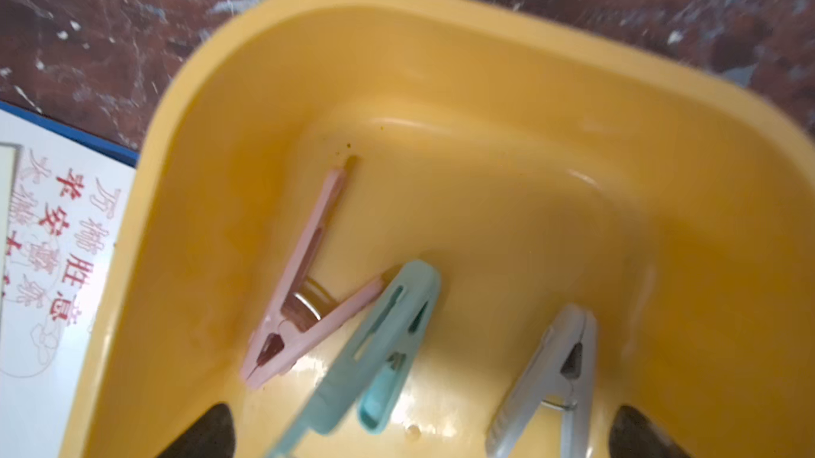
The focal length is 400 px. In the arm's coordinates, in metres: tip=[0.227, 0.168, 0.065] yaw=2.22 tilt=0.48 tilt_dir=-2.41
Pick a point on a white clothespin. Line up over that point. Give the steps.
White clothespin: at (556, 376)
Going straight down, the gripper lands at: (428, 343)
Error right in the picture ~ 0.046 m
Error up in the picture ~ -0.007 m
Picture right, in the arm's axes = (cos(yaw), sin(yaw)) = (cos(2.22), sin(2.22)) = (-0.605, 0.797)
Picture up, in the arm's axes = (-sin(yaw), cos(yaw)) = (-0.797, -0.605)
Move = error right * picture right + error up * picture up = 0.046 * (-0.605, 0.797) + (-0.007) * (-0.797, -0.605) = (-0.022, 0.041) m
New position = tip + move = (0.227, 0.168) + (-0.022, 0.041) = (0.205, 0.209) m
Distance to move = sqrt((-0.022)**2 + 0.041**2) = 0.047 m
Lined up to begin with (within 0.02 m)? 0.047 >= 0.02, so no
